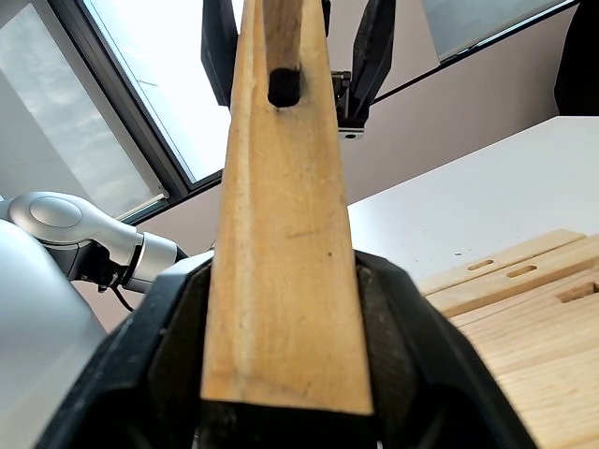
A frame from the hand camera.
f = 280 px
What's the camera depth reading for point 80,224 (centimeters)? 28.7 cm
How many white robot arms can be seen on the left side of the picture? Just one.
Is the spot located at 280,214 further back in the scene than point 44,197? no
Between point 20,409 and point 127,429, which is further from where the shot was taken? point 20,409
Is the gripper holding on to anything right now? Yes, it is holding a long, light-coloured wooden piece between its black fingers.
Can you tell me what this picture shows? A robot gripper holds a long piece of wood up close to the camera, with a white table carrying more wooden parts, a white robot arm and windows behind it.
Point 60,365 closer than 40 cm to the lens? yes
